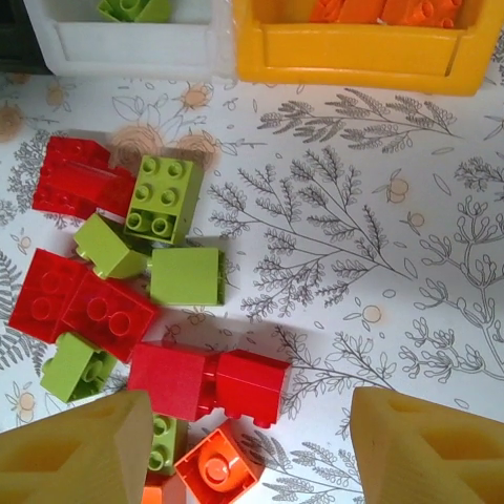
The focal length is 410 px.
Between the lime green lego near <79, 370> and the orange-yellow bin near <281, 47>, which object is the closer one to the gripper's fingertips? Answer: The lime green lego.
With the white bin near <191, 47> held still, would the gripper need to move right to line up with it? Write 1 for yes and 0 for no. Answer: 0
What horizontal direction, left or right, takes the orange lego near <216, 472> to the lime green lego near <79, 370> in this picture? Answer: Left.
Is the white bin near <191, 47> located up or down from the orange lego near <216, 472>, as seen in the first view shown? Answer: Up.
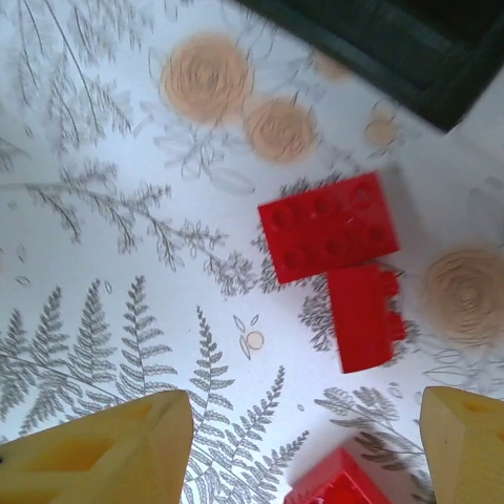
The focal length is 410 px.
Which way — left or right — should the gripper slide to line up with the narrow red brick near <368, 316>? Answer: Right.
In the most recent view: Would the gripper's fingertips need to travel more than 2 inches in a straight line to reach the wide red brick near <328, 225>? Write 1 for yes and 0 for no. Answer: 1
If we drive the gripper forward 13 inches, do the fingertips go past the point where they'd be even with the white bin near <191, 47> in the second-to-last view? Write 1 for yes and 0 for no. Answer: 1
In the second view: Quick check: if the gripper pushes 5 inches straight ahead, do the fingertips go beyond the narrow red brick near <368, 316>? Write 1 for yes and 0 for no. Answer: 1
